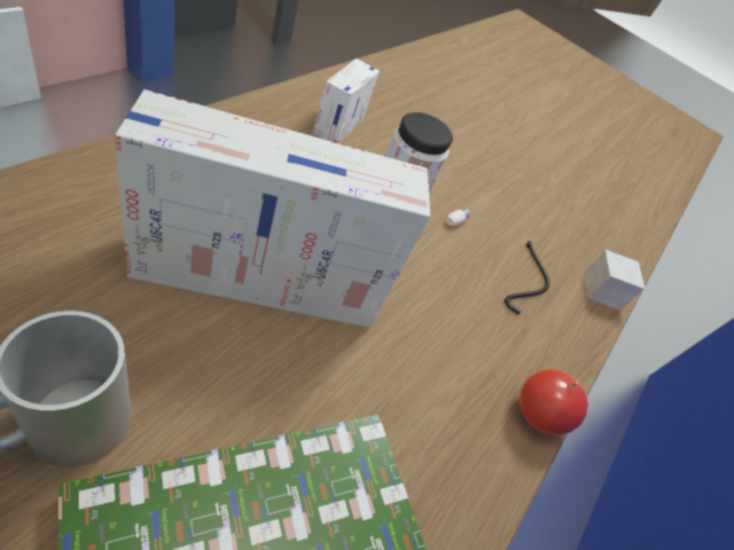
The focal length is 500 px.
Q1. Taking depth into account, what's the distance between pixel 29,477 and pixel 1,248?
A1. Going straight from pixel 29,477 to pixel 1,248 covers 8.4 inches.

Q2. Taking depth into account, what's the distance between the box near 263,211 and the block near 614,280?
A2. Going straight from the box near 263,211 to the block near 614,280 covers 17.4 inches.

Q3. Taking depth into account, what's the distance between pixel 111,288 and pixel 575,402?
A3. Going straight from pixel 111,288 to pixel 575,402 covers 17.0 inches.

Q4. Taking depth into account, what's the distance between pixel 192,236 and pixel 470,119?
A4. Going straight from pixel 192,236 to pixel 470,119 covers 23.0 inches.

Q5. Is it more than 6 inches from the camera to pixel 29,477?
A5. yes

